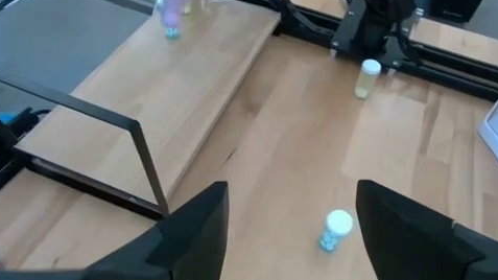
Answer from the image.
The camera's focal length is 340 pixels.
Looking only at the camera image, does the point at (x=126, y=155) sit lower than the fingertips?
No.
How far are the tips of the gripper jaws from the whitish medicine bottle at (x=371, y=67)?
44.2 centimetres.
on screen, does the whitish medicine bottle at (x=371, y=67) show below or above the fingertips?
Above.
